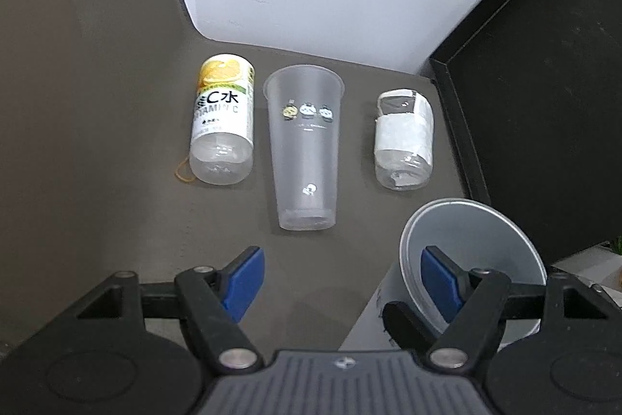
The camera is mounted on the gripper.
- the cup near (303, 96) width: 62mm.
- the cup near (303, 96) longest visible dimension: 157mm.
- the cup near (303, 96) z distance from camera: 336mm.
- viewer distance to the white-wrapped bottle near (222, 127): 305mm.
